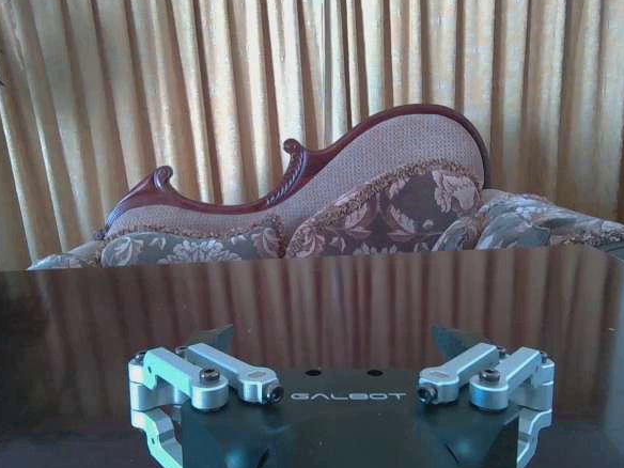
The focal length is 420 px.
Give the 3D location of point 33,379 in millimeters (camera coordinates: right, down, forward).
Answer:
(-224, 118, 334)

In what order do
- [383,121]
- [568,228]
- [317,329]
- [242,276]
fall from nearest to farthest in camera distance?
[317,329] < [242,276] < [568,228] < [383,121]

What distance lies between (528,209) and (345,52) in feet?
4.346

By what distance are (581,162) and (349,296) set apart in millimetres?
2318

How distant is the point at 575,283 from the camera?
0.458m

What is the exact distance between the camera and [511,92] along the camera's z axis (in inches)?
85.46

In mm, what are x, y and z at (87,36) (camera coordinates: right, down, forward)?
(-1170, -1027, 2170)

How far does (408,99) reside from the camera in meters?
2.205

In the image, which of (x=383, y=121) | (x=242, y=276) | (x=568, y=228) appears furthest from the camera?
(x=383, y=121)

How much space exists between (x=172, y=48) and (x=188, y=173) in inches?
25.57

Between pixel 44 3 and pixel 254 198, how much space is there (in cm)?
145.3

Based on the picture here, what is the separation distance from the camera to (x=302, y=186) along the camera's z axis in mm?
1766

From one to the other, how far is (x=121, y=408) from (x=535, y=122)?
243.9cm

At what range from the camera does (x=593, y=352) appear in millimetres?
324

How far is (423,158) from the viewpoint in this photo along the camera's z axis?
163.3 centimetres

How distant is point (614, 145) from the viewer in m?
2.177

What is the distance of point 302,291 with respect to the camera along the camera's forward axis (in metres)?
0.483

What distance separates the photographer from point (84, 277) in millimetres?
584

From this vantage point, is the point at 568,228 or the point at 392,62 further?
the point at 392,62

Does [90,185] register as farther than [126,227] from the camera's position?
Yes

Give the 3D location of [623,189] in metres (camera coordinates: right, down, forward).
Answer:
(1.661, -0.237, 2.207)

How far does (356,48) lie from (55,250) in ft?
6.665

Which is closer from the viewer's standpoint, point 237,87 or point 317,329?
point 317,329
